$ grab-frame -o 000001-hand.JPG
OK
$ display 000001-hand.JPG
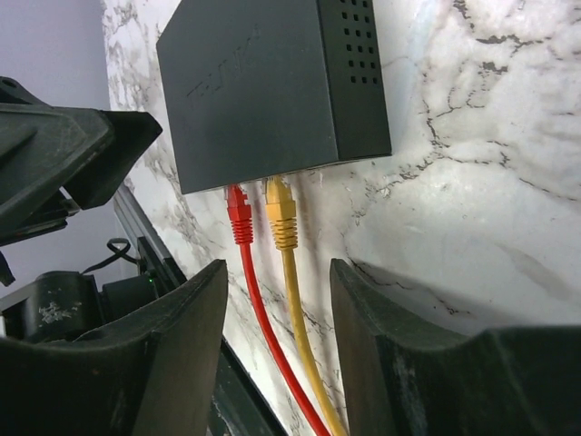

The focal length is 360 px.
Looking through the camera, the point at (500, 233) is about 9.8 centimetres away.
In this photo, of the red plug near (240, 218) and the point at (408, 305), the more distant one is the red plug near (240, 218).
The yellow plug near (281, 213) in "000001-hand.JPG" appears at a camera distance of 15.8 centimetres.
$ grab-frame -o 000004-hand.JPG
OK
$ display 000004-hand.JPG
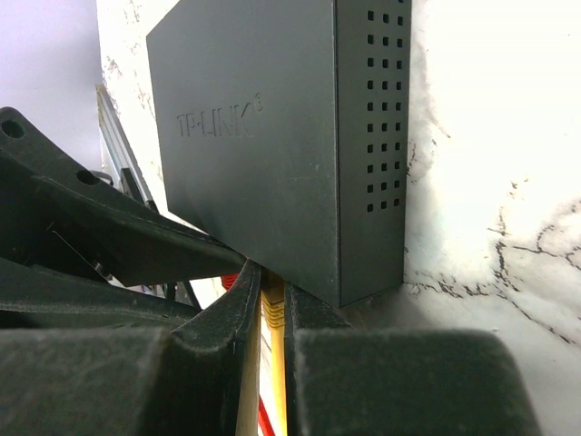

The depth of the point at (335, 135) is 8.1 centimetres.
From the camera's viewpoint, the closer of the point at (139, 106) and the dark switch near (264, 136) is the dark switch near (264, 136).
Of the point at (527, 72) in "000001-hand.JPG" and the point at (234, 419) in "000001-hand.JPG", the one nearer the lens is the point at (527, 72) in "000001-hand.JPG".
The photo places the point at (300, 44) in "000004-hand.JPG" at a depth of 8.5 centimetres.
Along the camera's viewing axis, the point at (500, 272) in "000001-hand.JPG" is 10.0 centimetres out.
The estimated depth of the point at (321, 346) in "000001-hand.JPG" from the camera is 17.9 centimetres.
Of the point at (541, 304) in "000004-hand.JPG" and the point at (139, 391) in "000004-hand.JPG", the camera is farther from the point at (541, 304) in "000004-hand.JPG".
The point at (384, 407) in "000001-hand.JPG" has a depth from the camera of 6.3 centimetres.
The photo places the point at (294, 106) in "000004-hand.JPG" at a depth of 9.1 centimetres.
